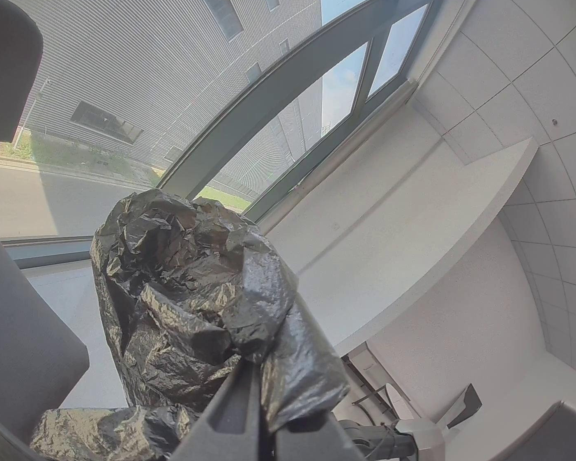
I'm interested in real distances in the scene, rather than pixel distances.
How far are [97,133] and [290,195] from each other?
77.02 inches

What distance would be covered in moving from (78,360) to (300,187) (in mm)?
2268

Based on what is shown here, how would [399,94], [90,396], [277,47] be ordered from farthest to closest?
[399,94] → [277,47] → [90,396]

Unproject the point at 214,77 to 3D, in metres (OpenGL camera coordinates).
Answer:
(-0.262, 0.589, -0.675)

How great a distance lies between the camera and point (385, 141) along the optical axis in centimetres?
246.0

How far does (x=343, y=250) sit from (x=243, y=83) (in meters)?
2.093

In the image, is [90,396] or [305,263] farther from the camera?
[305,263]

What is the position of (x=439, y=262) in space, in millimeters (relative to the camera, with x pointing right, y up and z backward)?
(1018, -204, -1269)

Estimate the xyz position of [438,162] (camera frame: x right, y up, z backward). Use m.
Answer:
(1.883, 0.845, -2.309)

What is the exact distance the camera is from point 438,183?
2292 mm

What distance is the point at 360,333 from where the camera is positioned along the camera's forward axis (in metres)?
1.390

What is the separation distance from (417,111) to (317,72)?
2326mm

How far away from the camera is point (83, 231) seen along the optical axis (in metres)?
0.702

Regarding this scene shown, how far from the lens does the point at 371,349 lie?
2344 mm

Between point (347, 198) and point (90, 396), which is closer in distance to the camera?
point (90, 396)

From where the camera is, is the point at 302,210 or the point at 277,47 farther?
the point at 302,210

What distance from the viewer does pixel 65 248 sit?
23.65 inches

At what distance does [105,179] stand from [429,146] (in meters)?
3.147

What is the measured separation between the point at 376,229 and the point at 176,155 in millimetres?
2217

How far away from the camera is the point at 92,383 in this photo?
418 mm

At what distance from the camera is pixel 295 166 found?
7.448 ft

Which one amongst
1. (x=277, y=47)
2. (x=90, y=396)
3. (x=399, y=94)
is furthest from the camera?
(x=399, y=94)

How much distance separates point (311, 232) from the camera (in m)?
2.580
